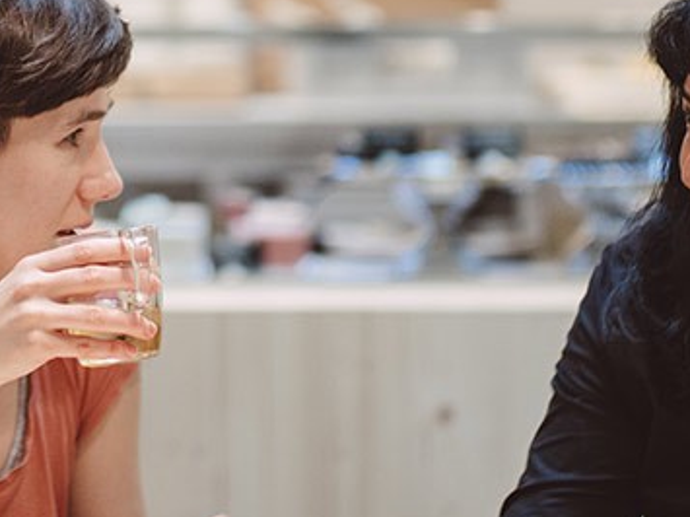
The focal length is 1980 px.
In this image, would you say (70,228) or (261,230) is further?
(261,230)

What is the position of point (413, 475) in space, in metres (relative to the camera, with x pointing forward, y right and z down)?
(2.78, 0.10, 0.31)

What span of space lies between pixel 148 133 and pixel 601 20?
1553 millimetres

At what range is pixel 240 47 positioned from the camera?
441cm

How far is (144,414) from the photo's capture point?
278cm

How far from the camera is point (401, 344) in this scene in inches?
109

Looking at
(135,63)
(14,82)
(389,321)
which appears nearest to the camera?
(14,82)

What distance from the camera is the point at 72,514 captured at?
188 cm

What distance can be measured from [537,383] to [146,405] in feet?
1.81

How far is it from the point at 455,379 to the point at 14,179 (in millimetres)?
1206

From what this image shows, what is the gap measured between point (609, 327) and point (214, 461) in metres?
1.05

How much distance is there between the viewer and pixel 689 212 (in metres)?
1.92

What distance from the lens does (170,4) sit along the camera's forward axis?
3762mm

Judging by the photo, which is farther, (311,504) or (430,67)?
(430,67)

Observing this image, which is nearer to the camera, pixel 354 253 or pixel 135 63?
pixel 354 253

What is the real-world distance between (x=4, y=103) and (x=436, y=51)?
291 centimetres

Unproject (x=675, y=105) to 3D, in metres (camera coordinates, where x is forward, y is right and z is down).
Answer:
(1.90, 0.32, -0.15)

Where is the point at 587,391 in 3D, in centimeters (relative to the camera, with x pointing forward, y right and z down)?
(186, 23, 13)

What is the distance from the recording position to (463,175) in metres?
3.32

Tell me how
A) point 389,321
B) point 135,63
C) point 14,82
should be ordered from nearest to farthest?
point 14,82 → point 389,321 → point 135,63

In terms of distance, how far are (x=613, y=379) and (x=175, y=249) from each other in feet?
4.39

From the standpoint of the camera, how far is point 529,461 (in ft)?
6.14

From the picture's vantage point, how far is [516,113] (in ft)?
12.1
